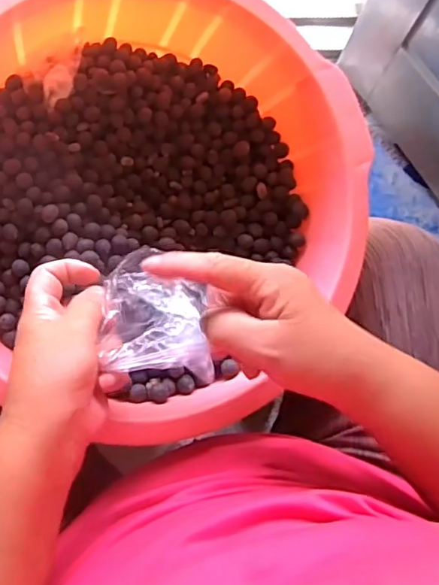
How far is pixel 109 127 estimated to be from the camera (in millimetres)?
457

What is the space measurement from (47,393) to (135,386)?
0.13m

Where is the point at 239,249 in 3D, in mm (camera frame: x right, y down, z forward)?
(14, -42, 497)

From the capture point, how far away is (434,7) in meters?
0.85

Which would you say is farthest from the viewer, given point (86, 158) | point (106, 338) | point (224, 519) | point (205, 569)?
point (86, 158)

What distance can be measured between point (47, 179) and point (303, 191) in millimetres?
230

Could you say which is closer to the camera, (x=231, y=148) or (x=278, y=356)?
(x=278, y=356)

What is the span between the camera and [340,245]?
457mm

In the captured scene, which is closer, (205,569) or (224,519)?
(205,569)

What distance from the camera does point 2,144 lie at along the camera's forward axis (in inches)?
16.61

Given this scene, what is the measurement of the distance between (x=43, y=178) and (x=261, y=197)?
198 mm

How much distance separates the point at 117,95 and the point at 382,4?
67.7 centimetres

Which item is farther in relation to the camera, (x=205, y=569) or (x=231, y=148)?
(x=231, y=148)

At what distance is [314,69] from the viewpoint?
0.43 m

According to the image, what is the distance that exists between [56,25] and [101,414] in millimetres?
308

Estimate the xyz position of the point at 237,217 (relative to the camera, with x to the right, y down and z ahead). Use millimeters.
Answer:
(13, -72, 498)

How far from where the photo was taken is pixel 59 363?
0.31m

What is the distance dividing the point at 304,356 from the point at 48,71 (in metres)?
0.32

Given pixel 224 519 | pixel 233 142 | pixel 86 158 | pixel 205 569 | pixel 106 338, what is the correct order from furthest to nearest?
pixel 233 142 → pixel 86 158 → pixel 106 338 → pixel 224 519 → pixel 205 569

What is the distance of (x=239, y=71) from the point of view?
480 millimetres

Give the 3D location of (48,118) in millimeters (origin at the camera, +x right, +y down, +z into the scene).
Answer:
(-150, -154, 432)

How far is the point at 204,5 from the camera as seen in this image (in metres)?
0.41

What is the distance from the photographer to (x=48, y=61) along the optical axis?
42.6cm
